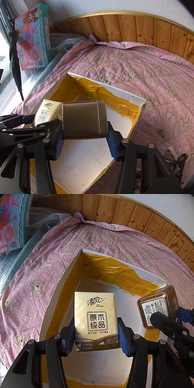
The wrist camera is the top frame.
estimated width of the tin at column 84, row 119 - 2 in
the tin at column 84, row 119 camera range - 4 in
